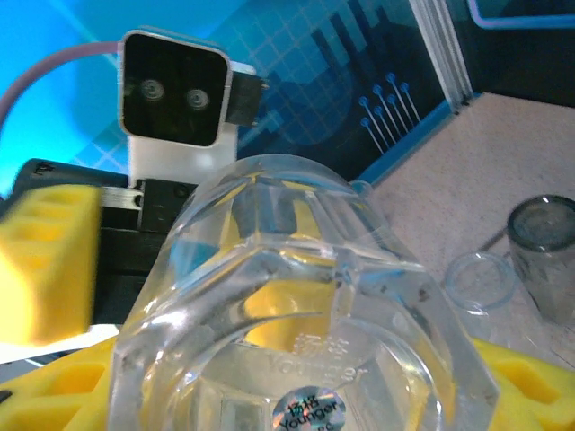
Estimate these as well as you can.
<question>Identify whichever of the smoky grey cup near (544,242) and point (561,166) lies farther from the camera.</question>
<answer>point (561,166)</answer>
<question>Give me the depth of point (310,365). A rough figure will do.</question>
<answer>roughly 3 inches</answer>
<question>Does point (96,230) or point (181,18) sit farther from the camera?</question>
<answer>point (181,18)</answer>
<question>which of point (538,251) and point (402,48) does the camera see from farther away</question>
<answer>point (402,48)</answer>
